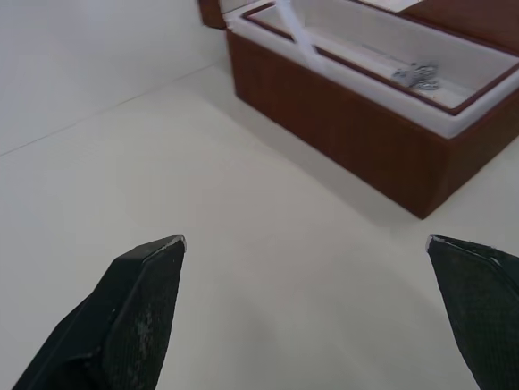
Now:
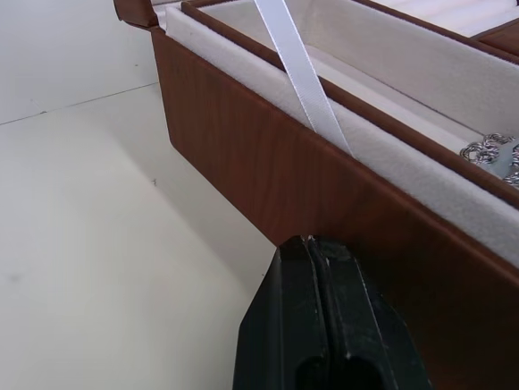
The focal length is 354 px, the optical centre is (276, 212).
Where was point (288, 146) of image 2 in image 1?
[301, 79]
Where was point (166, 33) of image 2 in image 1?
[232, 31]
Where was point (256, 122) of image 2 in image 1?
[285, 71]
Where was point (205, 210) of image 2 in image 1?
[261, 128]
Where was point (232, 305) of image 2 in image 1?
[281, 166]
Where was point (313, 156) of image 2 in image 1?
[312, 81]
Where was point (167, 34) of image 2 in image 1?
[233, 31]
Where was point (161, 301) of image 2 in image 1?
[246, 167]
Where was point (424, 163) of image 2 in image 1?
[354, 74]
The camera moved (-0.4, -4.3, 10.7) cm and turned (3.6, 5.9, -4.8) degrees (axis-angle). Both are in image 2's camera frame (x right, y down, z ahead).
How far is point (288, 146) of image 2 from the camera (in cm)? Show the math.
Same point in image 1: (301, 79)
Lens distortion: small
Without the rotation = (301, 79) rotated by (-3.6, -5.9, 4.8) degrees = (274, 105)
Shift in y = 105 − 146 = -41 px
Pixels from centre = 105 − 212 = -107 px
Depth = (focal length × move down − pixels from centre × move ahead) / shift = (354 × (-4.3) − (-107) × 10.7) / (-41) = (-1522.2 − (-1144.9)) / (-41) = -377.3 / (-41) = 9.2 cm
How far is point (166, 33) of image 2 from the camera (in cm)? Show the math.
Same point in image 1: (232, 31)
Lens distortion: small
Without the rotation = (232, 31) rotated by (-3.6, -5.9, 4.8) degrees = (211, 51)
Shift in x = 211 − 166 = 45 px
Pixels from centre = 211 − 276 = -65 px
Depth = (focal length × move right − pixels from centre × move ahead) / shift = (354 × (-0.4) − (-65) × 10.7) / 45 = (-141.6 − (-695.5)) / 45 = 553.9 / 45 = 12.3 cm
